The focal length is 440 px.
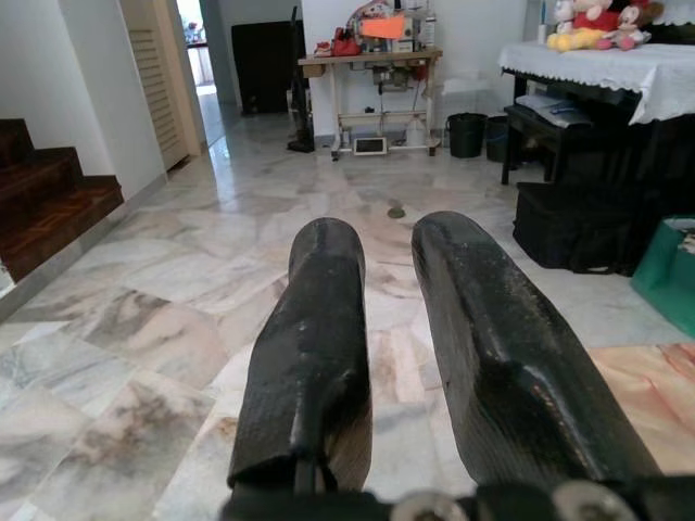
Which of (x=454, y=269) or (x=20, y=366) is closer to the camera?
(x=454, y=269)

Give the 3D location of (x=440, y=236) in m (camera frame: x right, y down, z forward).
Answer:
(0.017, -0.004, 0.080)

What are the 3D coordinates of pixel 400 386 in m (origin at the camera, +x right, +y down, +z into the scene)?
(0.157, 0.379, 1.257)

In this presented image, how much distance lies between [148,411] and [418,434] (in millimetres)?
757

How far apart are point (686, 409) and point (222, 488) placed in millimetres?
1010

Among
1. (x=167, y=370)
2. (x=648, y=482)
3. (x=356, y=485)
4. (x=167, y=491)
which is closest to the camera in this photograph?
(x=648, y=482)

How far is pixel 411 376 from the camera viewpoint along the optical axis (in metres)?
1.292

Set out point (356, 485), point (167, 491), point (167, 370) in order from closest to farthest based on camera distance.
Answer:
point (356, 485)
point (167, 491)
point (167, 370)

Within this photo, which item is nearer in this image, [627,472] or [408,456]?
[627,472]

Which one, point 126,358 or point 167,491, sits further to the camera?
point 126,358

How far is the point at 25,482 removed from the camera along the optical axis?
1071mm

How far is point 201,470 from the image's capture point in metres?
1.063

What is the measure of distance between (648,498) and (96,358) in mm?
1677

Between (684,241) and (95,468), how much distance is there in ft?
5.973

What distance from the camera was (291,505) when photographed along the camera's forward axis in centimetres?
6.3

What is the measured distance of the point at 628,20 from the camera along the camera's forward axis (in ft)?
5.531

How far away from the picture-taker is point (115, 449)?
113.0 centimetres

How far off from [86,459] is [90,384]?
0.290 meters

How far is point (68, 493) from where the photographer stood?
3.400ft

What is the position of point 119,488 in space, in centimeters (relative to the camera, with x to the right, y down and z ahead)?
(-53.6, 55.6, 103.6)

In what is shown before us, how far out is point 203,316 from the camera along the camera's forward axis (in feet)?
5.325

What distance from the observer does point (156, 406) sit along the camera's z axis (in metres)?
1.253

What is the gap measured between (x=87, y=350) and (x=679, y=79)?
83.70 inches
